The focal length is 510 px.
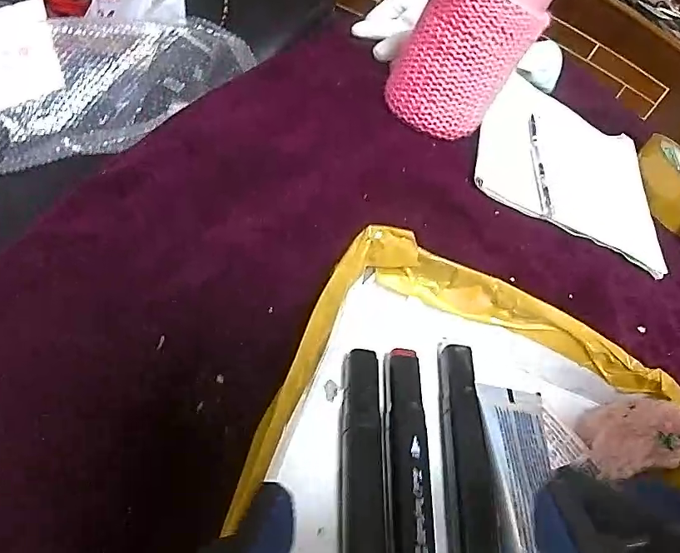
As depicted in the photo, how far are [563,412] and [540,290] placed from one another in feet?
0.312

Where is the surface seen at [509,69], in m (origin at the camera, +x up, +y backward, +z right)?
(0.148, -0.324, 0.112)

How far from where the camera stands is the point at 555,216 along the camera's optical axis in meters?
0.339

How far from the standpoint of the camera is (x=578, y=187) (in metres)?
0.370

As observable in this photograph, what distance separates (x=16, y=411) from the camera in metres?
0.164

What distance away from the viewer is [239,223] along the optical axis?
254 mm

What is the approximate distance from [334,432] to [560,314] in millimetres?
114

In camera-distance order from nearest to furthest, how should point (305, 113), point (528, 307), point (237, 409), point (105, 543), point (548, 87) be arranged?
point (105, 543) < point (237, 409) < point (528, 307) < point (305, 113) < point (548, 87)

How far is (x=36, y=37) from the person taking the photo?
0.682 metres

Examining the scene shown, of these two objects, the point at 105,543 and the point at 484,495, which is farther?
the point at 484,495

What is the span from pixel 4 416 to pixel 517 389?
0.217 metres

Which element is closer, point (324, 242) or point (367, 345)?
point (367, 345)

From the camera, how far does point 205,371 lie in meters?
0.199

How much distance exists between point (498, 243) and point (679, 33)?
105.7cm

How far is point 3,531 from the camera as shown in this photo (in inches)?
5.34

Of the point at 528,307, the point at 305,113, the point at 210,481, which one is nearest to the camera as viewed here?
the point at 210,481

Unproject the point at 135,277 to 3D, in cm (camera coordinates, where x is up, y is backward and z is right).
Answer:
(0.2, -21.7, -9.1)

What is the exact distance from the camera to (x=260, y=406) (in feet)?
0.643

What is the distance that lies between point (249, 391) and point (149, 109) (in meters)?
0.692

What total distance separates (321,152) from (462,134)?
0.116 metres

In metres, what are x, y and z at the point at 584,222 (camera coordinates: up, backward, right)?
(0.045, -0.348, 0.178)

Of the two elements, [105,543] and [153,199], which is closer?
[105,543]

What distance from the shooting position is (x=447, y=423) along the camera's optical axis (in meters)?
0.201
